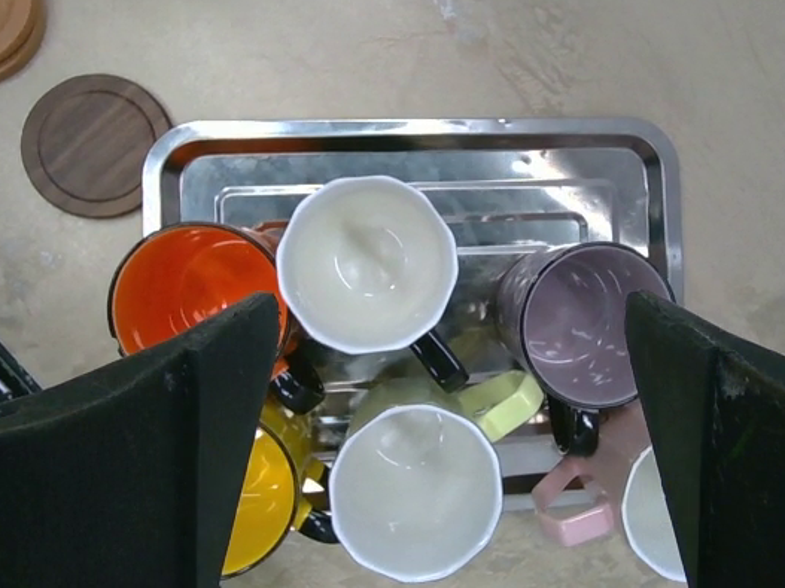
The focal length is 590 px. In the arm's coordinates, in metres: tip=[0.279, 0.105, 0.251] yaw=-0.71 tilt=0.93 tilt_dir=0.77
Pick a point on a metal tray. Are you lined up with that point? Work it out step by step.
Metal tray: pixel (520, 186)
Spot straight below the gripper: (414, 278)
Error right in the image ≈ 0.075 m
Error up in the image ≈ 0.060 m
Image right, in the arm's axes = (cos(yaw), sin(yaw)) = (cos(-0.71), sin(-0.71)) = (0.758, -0.652)
Image up, in the arm's axes = (-sin(yaw), cos(yaw)) = (0.652, 0.758)
Move = error right × image right + error up × image up = 0.075 × (0.758, -0.652) + 0.060 × (0.652, 0.758) = (0.096, -0.003) m
Goal = tip + move = (0.279, 0.105) + (0.096, -0.003) = (0.375, 0.102) m
Length of the move = √(0.096² + (-0.003)²) = 0.096 m
Lined up (within 0.02 m)? 0.096 ≥ 0.02, so no
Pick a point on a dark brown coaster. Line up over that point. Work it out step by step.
Dark brown coaster: pixel (90, 133)
Spot straight below the gripper: (414, 278)
Error right in the image ≈ -0.199 m
Error up in the image ≈ 0.089 m
Image right, in the arm's axes = (cos(yaw), sin(yaw)) = (cos(-0.71), sin(-0.71)) = (0.758, -0.652)
Image up, in the arm's axes = (-sin(yaw), cos(yaw)) = (0.652, 0.758)
Move = error right × image right + error up × image up = -0.199 × (0.758, -0.652) + 0.089 × (0.652, 0.758) = (-0.093, 0.197) m
Goal = tip + move = (0.279, 0.105) + (-0.093, 0.197) = (0.186, 0.302) m
Length of the move = √((-0.093)² + 0.197²) = 0.218 m
Lined up before the move (within 0.02 m)? 0.218 ≥ 0.02, so no
